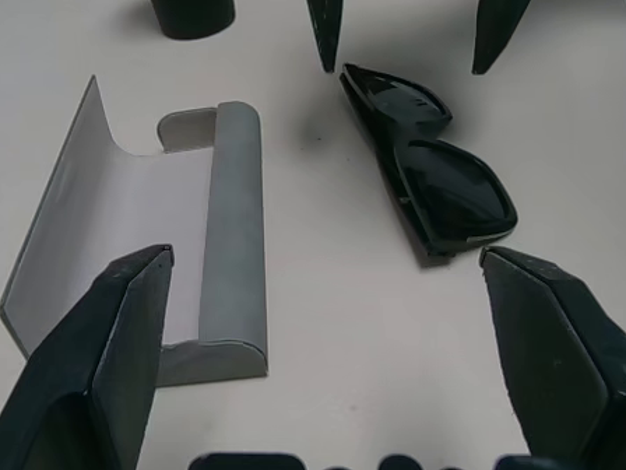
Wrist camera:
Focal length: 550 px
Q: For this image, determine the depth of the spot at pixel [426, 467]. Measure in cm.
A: 17.1 centimeters
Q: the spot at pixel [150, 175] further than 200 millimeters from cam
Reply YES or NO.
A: YES
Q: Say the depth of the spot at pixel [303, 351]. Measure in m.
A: 0.207 meters
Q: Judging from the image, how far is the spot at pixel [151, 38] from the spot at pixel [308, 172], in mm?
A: 223 millimeters
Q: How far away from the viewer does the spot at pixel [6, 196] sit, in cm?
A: 30.0 centimeters
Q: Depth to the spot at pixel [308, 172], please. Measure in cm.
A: 28.2 centimeters
